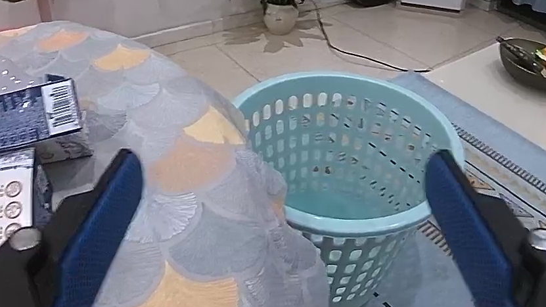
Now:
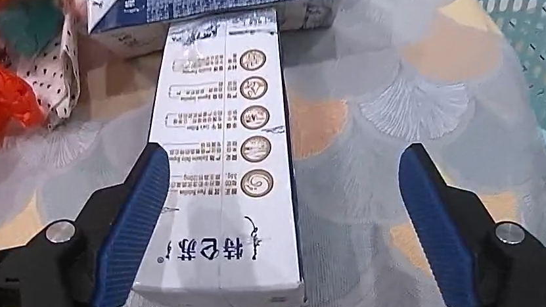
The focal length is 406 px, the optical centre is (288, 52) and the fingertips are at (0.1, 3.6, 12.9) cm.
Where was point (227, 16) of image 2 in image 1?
out of view
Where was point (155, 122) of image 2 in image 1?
out of view
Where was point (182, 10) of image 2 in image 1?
out of view
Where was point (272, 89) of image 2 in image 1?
[24, 210]
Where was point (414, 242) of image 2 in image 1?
out of view
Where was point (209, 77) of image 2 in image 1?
out of view
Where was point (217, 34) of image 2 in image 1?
out of view
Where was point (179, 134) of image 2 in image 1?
out of view
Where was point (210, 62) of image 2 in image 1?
out of view
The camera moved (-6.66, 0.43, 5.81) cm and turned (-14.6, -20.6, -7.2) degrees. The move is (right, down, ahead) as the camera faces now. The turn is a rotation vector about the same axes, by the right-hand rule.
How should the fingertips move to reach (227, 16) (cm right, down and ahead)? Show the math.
Same point in image 1: out of view, so can't triangulate
Estimated depth ≈ 18.7 cm
Right of the camera = (x - centre x) * depth / focal length = (227 - 288) * 18.7 / 406 = -2.8 cm
Down from the camera = (y - centre y) * depth / focal length = (16 - 52) * 18.7 / 406 = -1.7 cm
Offset = (right, down, depth) - fingertips = (-2.8, -1.7, 18.7) - (0.1, 3.6, 12.9) = (-2.9, -5.3, 5.8) cm
If I closed now, would that point be between the fingertips? no
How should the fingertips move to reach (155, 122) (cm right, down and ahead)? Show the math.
Same point in image 1: out of view, so can't triangulate
Estimated depth ≈ 14.8 cm
Right of the camera ≈ -5.1 cm
Down from the camera ≈ 2.7 cm
Offset = (right, down, depth) - fingertips = (-5.1, 2.7, 14.8) - (0.1, 3.6, 12.9) = (-5.2, -0.9, 1.9) cm
If I closed now, would that point be between the fingertips? no
